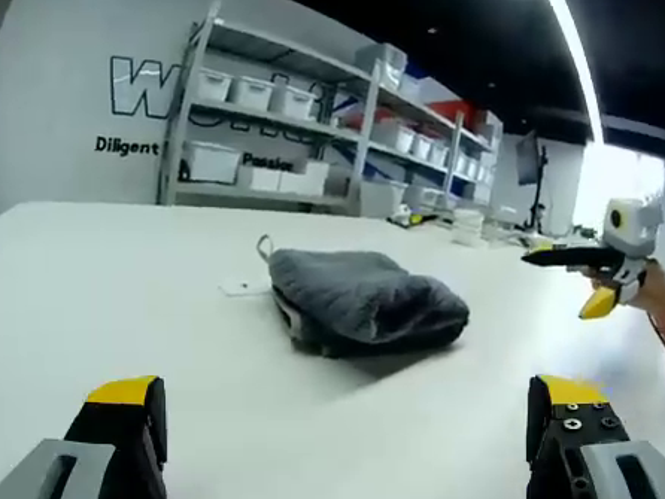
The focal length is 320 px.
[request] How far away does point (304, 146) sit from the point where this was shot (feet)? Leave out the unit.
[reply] 9.8
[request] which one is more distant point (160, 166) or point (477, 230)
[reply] point (160, 166)
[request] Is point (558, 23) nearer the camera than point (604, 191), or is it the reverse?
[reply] point (558, 23)
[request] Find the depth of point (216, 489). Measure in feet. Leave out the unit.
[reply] 0.4
